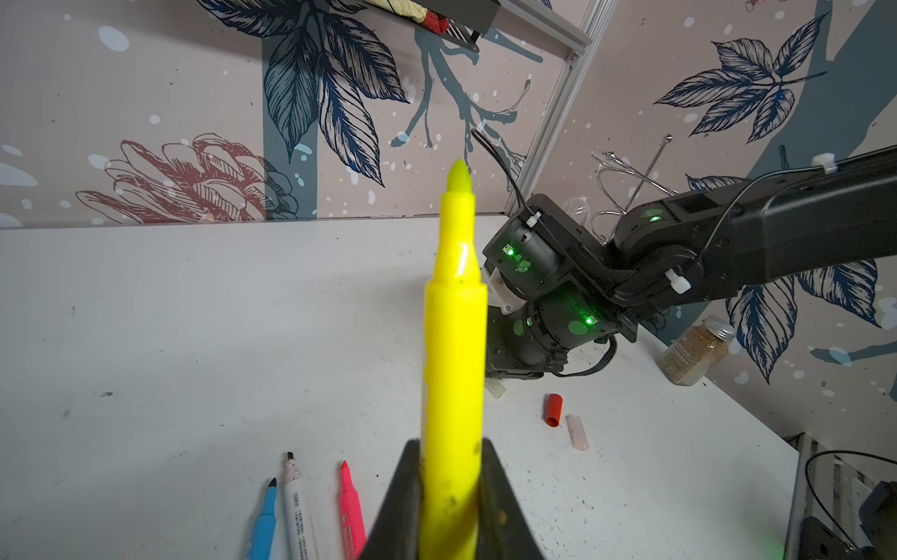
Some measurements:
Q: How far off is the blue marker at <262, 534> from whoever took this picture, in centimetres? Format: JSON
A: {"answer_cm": 22.1}
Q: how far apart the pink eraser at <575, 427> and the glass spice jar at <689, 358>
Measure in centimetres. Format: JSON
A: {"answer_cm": 26.7}
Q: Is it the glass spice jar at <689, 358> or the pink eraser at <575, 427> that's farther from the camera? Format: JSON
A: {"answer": "glass spice jar"}
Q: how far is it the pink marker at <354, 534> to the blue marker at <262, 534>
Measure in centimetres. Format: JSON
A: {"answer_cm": 6.3}
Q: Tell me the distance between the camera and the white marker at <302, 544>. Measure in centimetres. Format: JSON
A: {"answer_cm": 22.2}
